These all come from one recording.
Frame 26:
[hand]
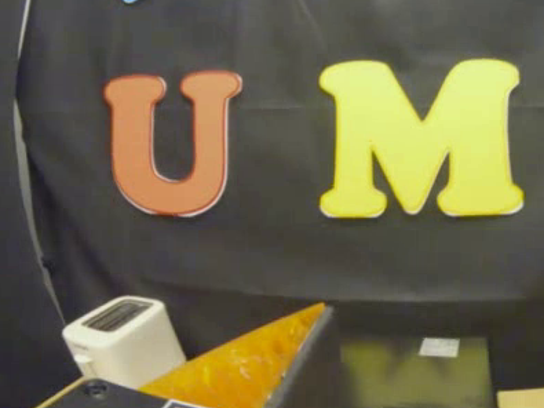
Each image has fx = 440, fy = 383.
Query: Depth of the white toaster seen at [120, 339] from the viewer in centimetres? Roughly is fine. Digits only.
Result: 68
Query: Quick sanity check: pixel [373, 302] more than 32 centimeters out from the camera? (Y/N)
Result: Y
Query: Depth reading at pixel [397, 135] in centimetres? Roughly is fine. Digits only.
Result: 73
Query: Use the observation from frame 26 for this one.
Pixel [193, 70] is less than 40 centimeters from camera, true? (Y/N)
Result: N
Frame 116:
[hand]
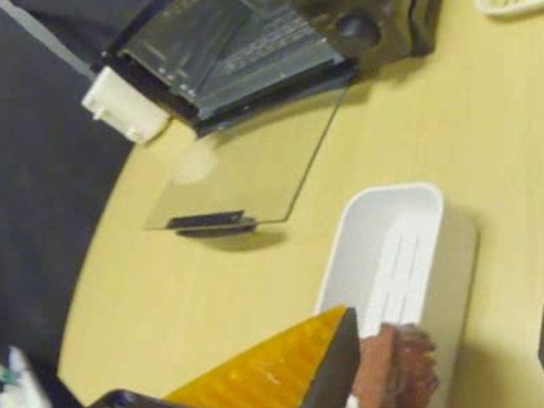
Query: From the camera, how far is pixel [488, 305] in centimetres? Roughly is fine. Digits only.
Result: 21
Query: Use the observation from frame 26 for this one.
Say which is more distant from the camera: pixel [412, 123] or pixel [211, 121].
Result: pixel [211, 121]
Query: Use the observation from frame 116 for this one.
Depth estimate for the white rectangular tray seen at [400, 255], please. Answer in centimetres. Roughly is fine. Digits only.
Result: 26
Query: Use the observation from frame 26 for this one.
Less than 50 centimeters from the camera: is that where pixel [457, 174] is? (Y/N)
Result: N
